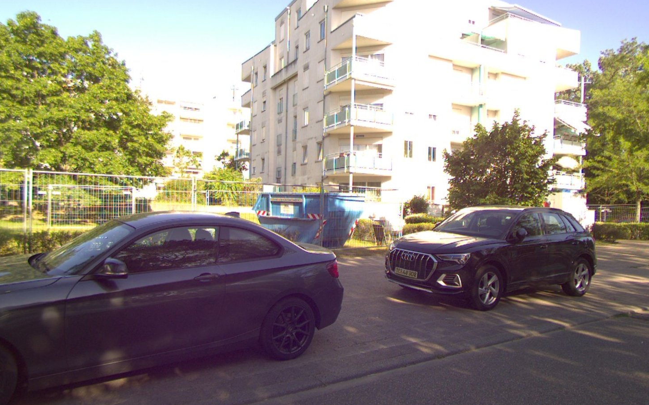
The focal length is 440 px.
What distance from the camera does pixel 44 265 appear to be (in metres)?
3.44

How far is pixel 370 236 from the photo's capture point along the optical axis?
1681 centimetres

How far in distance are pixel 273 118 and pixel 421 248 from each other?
33944 millimetres

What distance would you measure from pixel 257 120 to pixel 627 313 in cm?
3736

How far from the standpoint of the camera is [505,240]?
23.7 feet

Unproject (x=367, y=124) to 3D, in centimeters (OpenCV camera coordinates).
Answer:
(265, -469, 2762)

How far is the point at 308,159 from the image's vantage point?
32.1 meters

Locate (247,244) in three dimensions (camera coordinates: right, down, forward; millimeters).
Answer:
(-928, 483, 5198)

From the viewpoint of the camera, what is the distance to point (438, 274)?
6810 mm

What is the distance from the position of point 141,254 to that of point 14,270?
1.79 m

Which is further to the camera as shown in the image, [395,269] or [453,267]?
[395,269]

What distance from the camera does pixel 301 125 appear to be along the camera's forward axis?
33.3 metres

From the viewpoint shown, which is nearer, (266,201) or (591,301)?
(591,301)

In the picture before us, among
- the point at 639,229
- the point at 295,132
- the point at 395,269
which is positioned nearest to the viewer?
the point at 395,269

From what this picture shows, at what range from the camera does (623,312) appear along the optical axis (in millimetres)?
7105

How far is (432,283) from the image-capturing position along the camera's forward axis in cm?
685

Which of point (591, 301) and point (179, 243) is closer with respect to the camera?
point (179, 243)

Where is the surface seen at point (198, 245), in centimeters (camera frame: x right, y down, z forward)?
(-125, 41, 427)

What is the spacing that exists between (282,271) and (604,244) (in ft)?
59.9

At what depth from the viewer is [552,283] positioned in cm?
914

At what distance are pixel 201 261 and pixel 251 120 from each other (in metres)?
40.4

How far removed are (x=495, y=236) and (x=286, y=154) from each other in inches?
1195

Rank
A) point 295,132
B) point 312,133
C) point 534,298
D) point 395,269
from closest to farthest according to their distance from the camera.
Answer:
point 395,269 < point 534,298 < point 312,133 < point 295,132
